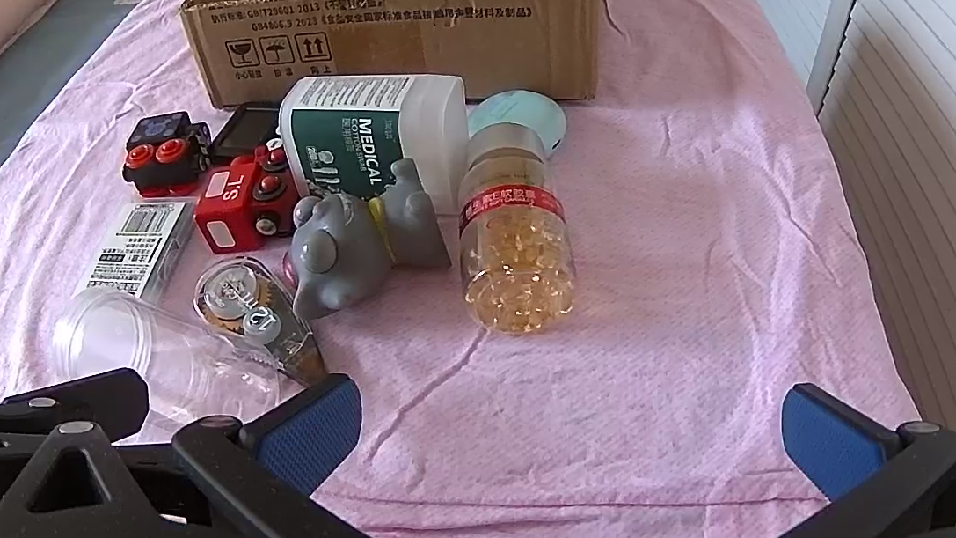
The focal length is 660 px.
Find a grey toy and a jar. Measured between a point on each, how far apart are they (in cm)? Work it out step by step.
Grey toy: pixel (339, 254), depth ≈ 25.6 cm
Jar: pixel (514, 250), depth ≈ 25.5 cm
Offset across the image ≈ 7.3 cm
Depth offset = 25.6 − 25.5 = 0.1 cm
Total distance = √(offset across the image² + depth offset²) = √(7.3² + 0.1²) = 7.3 cm
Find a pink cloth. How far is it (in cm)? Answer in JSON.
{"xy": [617, 433], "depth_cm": 24.1}
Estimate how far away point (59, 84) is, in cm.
55.8
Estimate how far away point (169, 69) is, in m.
0.415
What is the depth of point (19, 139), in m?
0.491
